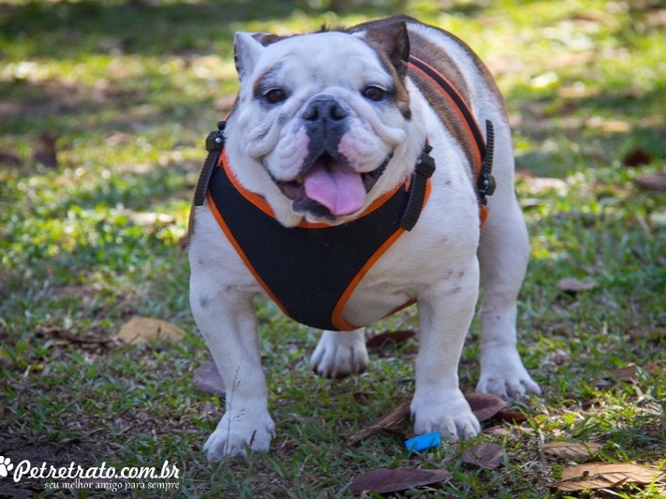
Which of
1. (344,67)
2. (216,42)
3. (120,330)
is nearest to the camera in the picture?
(344,67)

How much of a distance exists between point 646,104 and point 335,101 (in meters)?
5.16

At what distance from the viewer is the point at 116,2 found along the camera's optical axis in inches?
422

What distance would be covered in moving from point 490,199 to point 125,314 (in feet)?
6.50

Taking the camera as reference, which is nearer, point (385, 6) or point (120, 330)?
point (120, 330)

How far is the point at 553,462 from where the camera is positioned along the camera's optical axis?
2.23 m

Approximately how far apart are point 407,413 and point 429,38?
166 centimetres

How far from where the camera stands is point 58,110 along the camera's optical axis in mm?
6817

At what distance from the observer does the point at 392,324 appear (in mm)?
3434

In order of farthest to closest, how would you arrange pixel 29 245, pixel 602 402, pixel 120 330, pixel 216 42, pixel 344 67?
pixel 216 42
pixel 29 245
pixel 120 330
pixel 602 402
pixel 344 67

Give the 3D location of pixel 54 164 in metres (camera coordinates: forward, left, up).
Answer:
(5.35, 2.23, 0.68)

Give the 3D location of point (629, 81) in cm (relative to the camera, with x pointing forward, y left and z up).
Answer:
(672, -304, 172)

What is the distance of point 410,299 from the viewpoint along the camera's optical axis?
2473 mm

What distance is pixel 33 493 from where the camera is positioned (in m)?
2.15

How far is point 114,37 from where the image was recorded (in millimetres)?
9181

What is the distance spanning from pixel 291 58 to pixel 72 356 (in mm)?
1837

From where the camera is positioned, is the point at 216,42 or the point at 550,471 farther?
the point at 216,42

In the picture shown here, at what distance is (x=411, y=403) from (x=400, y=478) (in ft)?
1.51

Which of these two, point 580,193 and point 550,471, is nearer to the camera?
point 550,471

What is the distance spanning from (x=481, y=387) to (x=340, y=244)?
105 cm

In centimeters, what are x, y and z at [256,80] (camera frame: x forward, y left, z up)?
(212, 25, 54)

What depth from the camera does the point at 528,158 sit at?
17.3 feet

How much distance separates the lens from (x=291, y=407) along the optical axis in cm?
270
